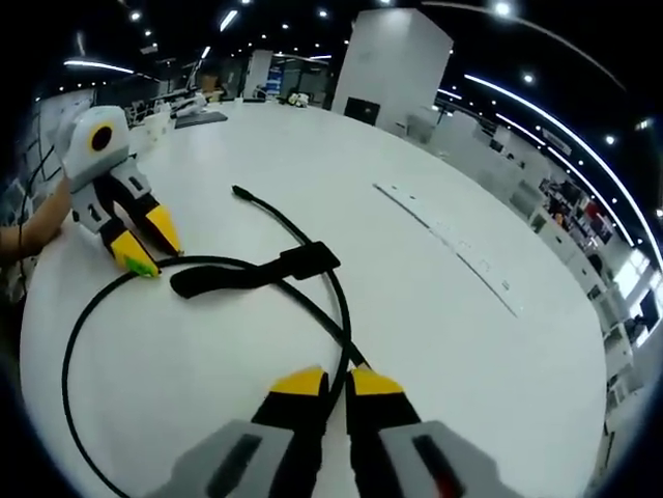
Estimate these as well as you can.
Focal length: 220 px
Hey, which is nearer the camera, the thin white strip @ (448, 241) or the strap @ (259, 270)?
strap

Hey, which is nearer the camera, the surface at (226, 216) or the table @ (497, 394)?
table @ (497, 394)

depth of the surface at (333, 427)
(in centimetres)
9.8

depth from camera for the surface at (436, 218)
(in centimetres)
30.8

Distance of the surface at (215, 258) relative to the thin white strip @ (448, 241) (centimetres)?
27.4

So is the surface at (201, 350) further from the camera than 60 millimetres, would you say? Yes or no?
yes

